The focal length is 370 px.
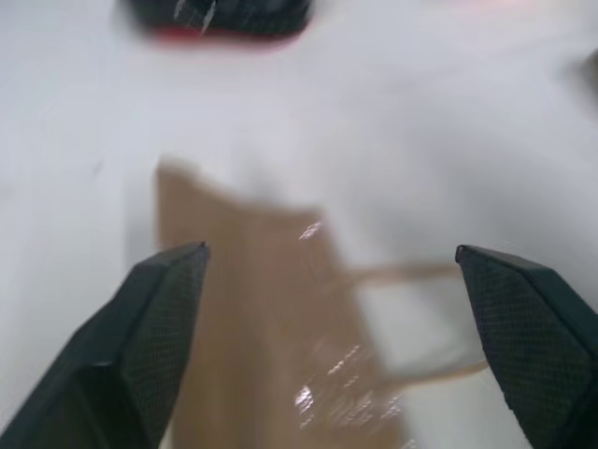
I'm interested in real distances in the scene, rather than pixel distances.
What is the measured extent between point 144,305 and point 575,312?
75mm

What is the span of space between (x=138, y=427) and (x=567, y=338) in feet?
0.241

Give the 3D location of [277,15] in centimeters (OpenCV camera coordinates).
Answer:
(-2.4, -22.6, 39.3)

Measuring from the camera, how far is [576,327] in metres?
0.061

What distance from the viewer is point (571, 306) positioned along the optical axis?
65 millimetres

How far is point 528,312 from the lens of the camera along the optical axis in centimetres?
7.1

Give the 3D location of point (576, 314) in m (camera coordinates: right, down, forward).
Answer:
(0.048, 0.016, 0.063)

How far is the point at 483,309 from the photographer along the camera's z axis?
89 millimetres

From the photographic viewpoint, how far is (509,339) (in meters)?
0.078

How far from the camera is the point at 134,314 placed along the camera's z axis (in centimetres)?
6.2

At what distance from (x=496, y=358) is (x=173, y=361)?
0.232 ft

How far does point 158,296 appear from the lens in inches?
2.66

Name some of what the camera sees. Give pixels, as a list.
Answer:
- bag (271, 346)

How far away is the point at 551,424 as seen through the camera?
0.065m
